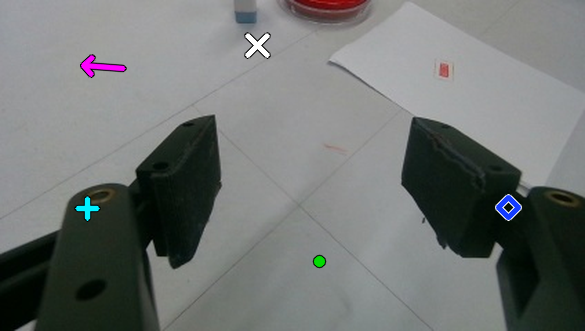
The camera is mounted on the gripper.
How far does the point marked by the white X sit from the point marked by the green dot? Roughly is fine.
6 inches
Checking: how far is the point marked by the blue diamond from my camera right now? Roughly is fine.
3 inches
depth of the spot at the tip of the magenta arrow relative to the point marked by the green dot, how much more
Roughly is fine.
2 inches
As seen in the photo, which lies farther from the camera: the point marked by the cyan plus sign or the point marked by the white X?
The point marked by the white X
